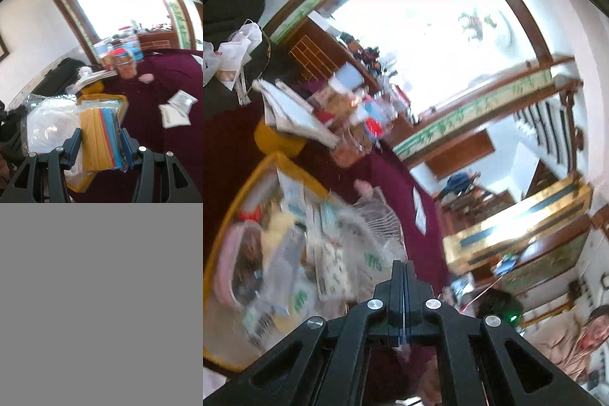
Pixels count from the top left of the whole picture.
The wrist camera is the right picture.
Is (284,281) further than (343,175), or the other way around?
(343,175)

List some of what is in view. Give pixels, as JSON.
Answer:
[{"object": "mask bag", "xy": [369, 237]}, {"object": "yellow bin", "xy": [213, 250]}]

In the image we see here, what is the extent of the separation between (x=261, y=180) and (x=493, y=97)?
5.110 feet

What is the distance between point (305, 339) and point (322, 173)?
15.13 inches

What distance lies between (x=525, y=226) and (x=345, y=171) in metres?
2.29

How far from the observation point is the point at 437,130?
4.864 feet

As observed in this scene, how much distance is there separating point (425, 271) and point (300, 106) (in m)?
0.58

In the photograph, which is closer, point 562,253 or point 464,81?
point 464,81

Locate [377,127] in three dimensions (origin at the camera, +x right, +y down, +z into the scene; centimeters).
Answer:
(-6.7, -18.0, 42.7)

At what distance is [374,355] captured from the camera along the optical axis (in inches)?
9.98

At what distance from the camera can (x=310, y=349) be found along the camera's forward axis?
0.04 metres

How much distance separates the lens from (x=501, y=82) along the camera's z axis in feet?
3.57

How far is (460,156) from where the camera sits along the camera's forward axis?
458.8 centimetres

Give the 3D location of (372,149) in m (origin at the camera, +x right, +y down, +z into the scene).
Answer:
(-0.120, -0.196, 0.673)

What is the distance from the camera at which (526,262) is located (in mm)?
2829

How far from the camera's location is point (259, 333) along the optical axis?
0.327 ft

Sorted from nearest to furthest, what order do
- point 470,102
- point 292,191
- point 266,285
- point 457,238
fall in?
point 266,285 → point 292,191 → point 470,102 → point 457,238

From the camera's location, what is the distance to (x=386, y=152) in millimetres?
789
